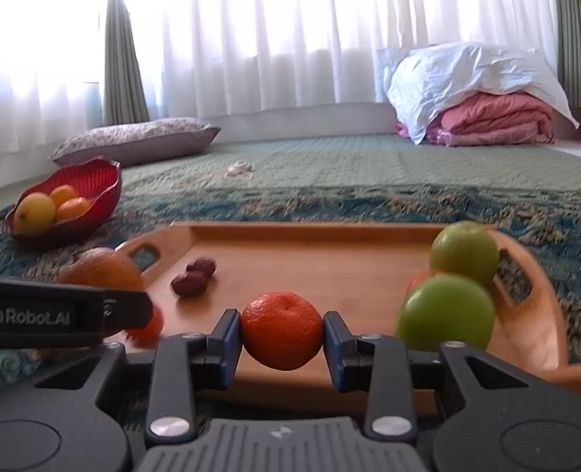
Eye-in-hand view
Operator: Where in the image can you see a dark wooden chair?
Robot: Not in this picture.
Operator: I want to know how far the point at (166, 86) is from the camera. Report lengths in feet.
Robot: Approx. 5.7 feet.
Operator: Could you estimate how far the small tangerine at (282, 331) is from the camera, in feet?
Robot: Approx. 0.4 feet.
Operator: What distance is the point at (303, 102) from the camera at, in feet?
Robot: Approx. 5.5 feet.
